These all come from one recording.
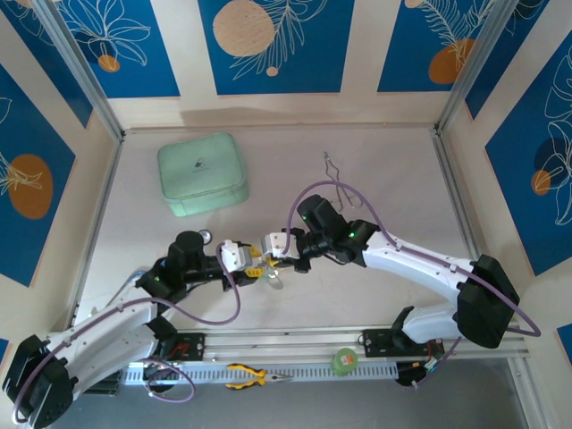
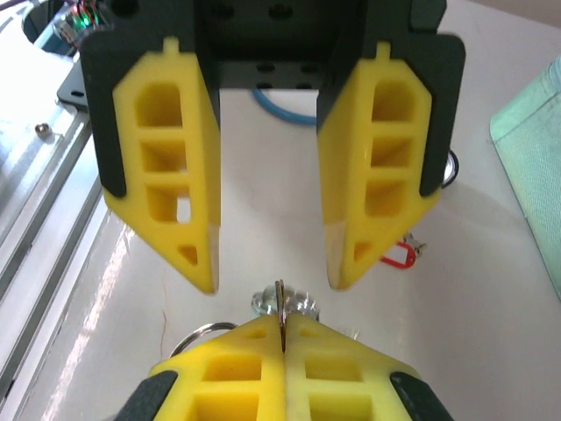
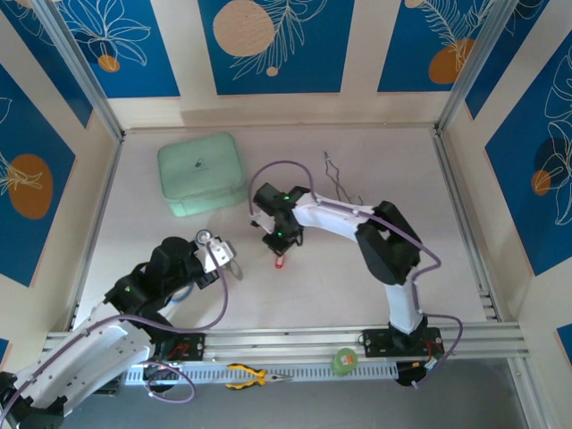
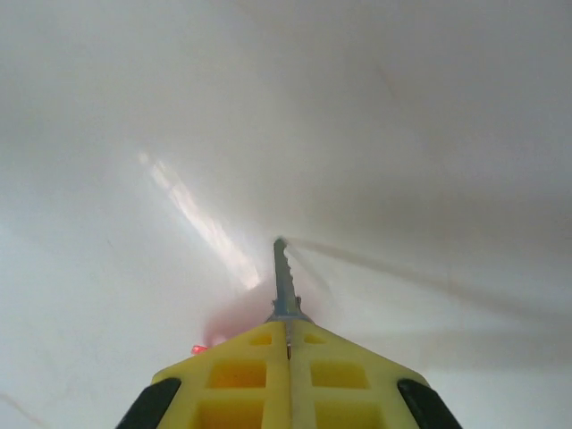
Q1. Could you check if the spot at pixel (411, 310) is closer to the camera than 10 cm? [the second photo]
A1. no

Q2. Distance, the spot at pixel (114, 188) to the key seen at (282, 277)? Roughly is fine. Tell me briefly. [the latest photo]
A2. 6 cm or so.

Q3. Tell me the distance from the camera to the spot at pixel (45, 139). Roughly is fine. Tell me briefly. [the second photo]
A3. It's roughly 28 cm from the lens.

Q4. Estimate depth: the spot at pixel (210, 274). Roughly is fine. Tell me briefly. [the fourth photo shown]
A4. Close to 12 cm.

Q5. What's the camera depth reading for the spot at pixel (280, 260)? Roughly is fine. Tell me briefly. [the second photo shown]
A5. Around 27 cm.

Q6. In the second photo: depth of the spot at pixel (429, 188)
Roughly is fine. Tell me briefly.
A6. The depth is 9 cm.

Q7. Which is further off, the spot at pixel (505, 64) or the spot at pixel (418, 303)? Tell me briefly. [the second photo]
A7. The spot at pixel (505, 64) lies farther out.

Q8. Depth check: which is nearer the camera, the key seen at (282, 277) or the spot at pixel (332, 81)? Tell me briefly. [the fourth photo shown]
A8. The nearer one is the spot at pixel (332, 81).

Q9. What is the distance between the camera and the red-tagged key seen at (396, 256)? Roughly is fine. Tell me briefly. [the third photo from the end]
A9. About 29 cm from the camera.

